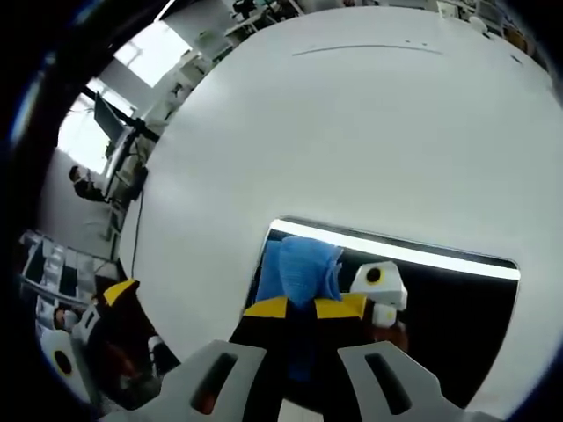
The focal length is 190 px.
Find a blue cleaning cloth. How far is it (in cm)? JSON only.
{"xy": [300, 267], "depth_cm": 10.5}
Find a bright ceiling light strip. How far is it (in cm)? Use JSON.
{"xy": [390, 251], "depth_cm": 11.5}
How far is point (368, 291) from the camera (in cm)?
10.4
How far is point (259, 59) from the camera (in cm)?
35.2
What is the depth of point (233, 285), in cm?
16.5
